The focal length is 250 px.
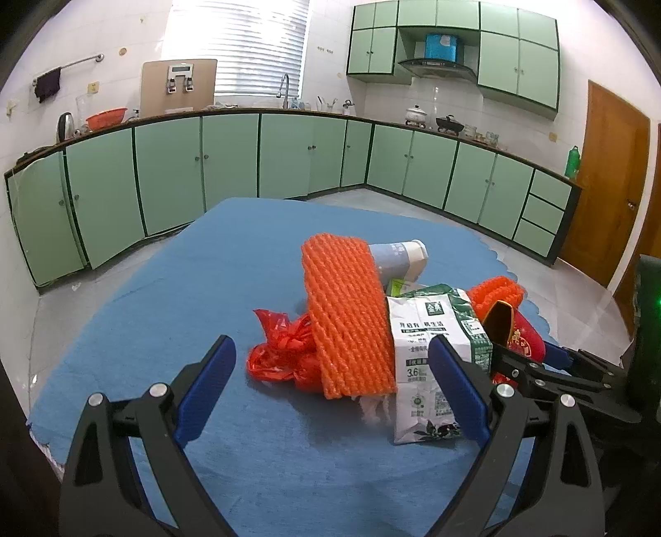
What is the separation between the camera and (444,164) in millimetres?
2048

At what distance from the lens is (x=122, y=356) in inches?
6.69

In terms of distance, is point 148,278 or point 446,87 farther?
point 446,87

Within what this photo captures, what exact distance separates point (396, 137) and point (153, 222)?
2271 mm

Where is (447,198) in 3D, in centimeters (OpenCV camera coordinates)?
(107.2, -69.4, 216.2)

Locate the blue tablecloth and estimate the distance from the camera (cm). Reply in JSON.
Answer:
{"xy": [256, 264], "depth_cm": 32.0}

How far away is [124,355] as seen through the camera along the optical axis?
17.1 cm

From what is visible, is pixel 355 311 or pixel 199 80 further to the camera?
pixel 199 80

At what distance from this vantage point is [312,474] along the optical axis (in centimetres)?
12.6

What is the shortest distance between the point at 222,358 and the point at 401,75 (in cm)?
313.3

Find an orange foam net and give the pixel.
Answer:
(347,314)

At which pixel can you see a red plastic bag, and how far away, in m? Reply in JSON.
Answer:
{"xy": [285, 351], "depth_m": 0.176}

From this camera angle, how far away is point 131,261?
44.75 inches

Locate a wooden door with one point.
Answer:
[607, 182]

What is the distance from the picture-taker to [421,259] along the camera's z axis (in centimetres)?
24.2

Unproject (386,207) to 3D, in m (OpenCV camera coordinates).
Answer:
(0.480, -0.589, 2.241)

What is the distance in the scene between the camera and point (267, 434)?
0.148 meters

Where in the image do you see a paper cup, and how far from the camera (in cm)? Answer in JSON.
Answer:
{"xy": [399, 258], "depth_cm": 24.4}

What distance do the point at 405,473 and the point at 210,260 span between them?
1.066 ft

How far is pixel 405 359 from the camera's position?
0.156 m

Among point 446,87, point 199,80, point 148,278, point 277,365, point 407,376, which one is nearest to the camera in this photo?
point 407,376

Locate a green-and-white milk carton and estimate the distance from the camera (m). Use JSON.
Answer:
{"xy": [414, 344], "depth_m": 0.157}

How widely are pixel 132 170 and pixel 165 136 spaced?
27.3 centimetres
